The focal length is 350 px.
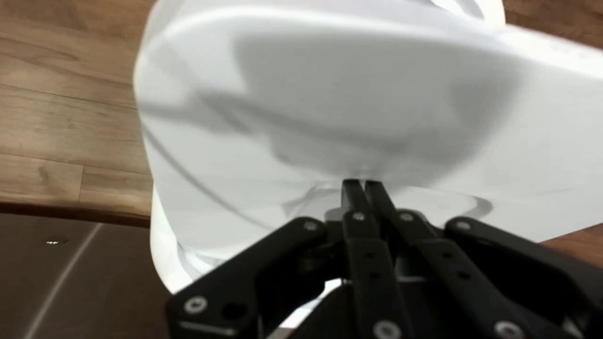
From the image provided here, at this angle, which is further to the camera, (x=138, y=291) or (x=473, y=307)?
(x=138, y=291)

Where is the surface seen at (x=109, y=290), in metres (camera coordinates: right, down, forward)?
(-0.288, 0.178, 0.512)

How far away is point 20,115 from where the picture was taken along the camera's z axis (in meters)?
0.80

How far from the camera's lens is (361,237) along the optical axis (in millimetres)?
113

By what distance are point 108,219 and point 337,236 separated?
892 mm

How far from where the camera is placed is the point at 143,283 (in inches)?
21.56

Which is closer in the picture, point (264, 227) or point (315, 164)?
point (315, 164)

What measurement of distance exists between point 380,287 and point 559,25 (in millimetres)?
1253

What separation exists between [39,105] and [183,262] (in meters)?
0.76

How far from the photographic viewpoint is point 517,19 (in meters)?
0.98

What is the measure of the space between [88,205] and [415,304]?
94.2 centimetres

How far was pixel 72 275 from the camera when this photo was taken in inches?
21.01

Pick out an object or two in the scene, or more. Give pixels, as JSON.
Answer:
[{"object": "lid", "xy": [376, 108]}]

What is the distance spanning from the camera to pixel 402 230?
0.397 ft

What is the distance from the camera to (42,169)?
2.690ft

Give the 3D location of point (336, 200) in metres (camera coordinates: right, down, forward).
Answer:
(0.017, 0.016, 0.185)

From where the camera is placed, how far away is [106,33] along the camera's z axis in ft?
2.66

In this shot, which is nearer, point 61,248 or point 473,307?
point 473,307
